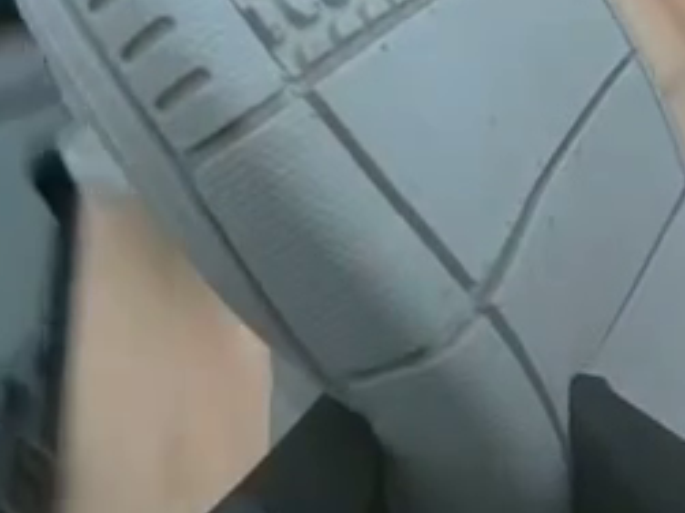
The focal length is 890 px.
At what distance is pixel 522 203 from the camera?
10.5cm

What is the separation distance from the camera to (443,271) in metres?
0.089

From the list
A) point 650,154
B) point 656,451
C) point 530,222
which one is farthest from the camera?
point 650,154

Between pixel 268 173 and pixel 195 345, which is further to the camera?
pixel 195 345

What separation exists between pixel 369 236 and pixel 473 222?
1.5cm

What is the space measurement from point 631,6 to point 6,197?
1635mm

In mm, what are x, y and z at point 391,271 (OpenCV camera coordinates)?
(5, 1, 86)

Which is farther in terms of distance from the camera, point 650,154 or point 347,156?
point 650,154

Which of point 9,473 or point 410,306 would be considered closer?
point 410,306

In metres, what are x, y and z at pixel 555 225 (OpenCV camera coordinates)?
(0.027, -0.004, 0.110)

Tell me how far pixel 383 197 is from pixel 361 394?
20mm

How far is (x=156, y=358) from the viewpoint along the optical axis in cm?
50.2

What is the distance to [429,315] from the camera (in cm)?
8.7

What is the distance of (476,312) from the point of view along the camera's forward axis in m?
0.090

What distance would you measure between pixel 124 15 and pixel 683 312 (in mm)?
95

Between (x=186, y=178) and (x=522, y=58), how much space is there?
0.186 ft

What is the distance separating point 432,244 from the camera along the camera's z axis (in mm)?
90

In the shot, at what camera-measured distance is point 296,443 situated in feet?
0.278

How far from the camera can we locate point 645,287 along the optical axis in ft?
0.410

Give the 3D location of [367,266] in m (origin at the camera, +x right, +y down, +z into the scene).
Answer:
(0.002, 0.001, 0.086)

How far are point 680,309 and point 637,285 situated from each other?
0.016m

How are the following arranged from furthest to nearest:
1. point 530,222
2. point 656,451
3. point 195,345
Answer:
point 195,345 → point 530,222 → point 656,451

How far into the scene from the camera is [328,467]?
3.10 inches
